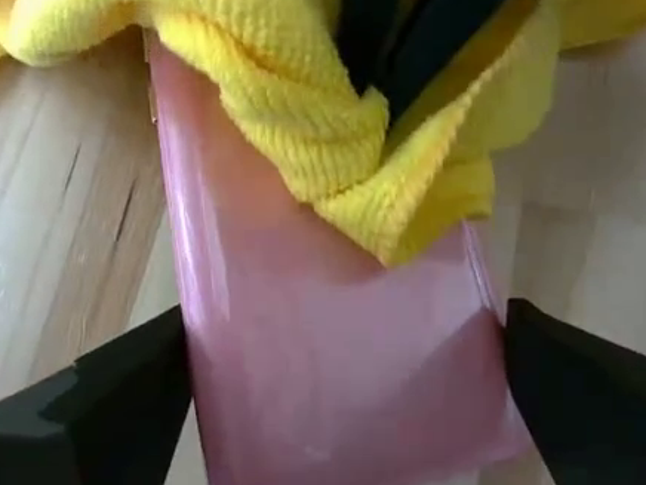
Question: The spot at (249, 89) and the spot at (642, 143): how much farther off is the second one?
Answer: Estimated 42 millimeters.

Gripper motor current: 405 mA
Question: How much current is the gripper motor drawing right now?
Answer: The gripper motor is drawing 405 mA.

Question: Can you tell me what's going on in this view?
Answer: A shiny pink, flat-sided object sits over a light wooden surface, with black gripper fingers on its left and right. A ribbed yellow cloth is bunched over its upper part, with something dark showing among the folds.

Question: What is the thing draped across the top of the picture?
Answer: A yellow cloth

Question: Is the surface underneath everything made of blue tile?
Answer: No, it looks like light wood.

Question: What is the distance between the camera and the spot at (240, 134)?
Answer: Approximately 100 millimeters.

